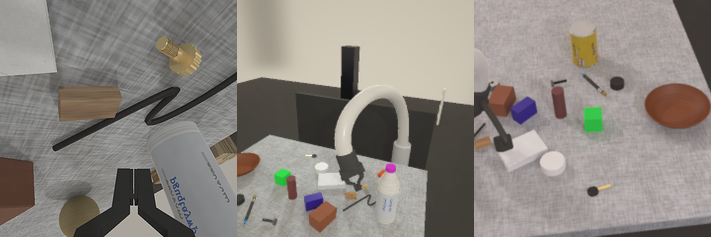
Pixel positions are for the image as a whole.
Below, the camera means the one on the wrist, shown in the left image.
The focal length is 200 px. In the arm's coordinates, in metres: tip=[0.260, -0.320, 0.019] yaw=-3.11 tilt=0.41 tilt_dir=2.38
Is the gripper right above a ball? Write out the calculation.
Ball: pixel (77, 213)
Going straight down, the gripper lands at: (117, 119)
Offset right in the picture ≈ -0.085 m
Offset up in the picture ≈ -0.189 m
Picture right, in the arm's axes = (cos(yaw), sin(yaw)) = (cos(-3.11), sin(-3.11)) = (-1.000, -0.032)
Picture up, in the arm's axes = (-sin(yaw), cos(yaw)) = (0.032, -1.000)
Move = offset right · picture right + offset up · picture up = -0.085 · (-1.000, -0.032) + (-0.189) · (0.032, -1.000) = (0.079, 0.192) m
New position = tip + move = (0.260, -0.320) + (0.079, 0.192) = (0.339, -0.128) m
Length of the move = √(0.079² + 0.192²) = 0.208 m
Lined up (within 0.02 m)? 0.208 ≥ 0.02, so no
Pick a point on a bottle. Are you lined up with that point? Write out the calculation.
Bottle: pixel (199, 188)
Going straight down, the gripper lands at: (117, 119)
Offset right in the picture ≈ 0.058 m
Offset up in the picture ≈ -0.048 m
Picture right, in the arm's axes = (cos(yaw), sin(yaw)) = (cos(-3.11), sin(-3.11)) = (-1.000, -0.032)
Picture up, in the arm's axes = (-sin(yaw), cos(yaw)) = (0.032, -1.000)
Move = offset right · picture right + offset up · picture up = 0.058 · (-1.000, -0.032) + (-0.048) · (0.032, -1.000) = (-0.060, 0.046) m
New position = tip + move = (0.260, -0.320) + (-0.060, 0.046) = (0.200, -0.274) m
Length of the move = √((-0.060)² + 0.046²) = 0.076 m
Lined up (within 0.02 m)? 0.076 ≥ 0.02, so no
